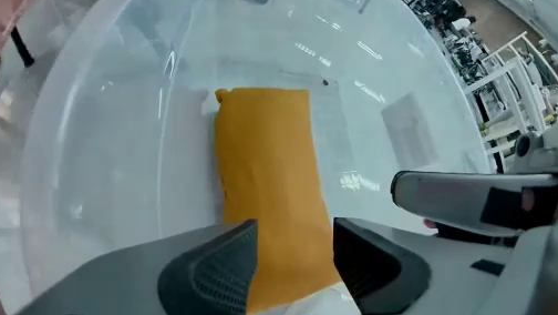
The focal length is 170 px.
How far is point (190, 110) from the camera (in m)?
0.310
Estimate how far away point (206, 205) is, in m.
0.270
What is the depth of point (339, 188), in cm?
39.3
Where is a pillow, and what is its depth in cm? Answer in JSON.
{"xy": [266, 156], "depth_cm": 22.6}
